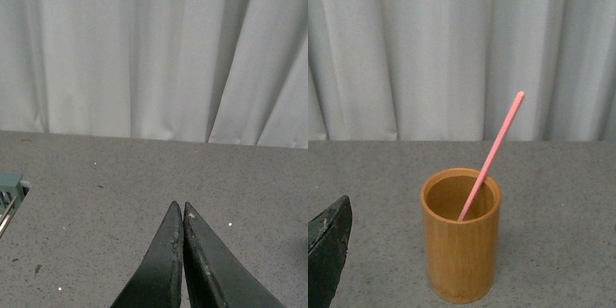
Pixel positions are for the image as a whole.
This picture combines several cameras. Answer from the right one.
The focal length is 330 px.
Q: Check whether the holder @ (461, 235) sits less than 10 cm away from the jaw tips. True or false?
A: false
Q: how far is the salmon-pink chopstick @ (492, 156) in front of gripper along the direction its pointing
A: around 20.2 cm
Q: How far left or right should I steer the arm to line up with the salmon-pink chopstick @ (492, 156)?
A: 3.4 cm right
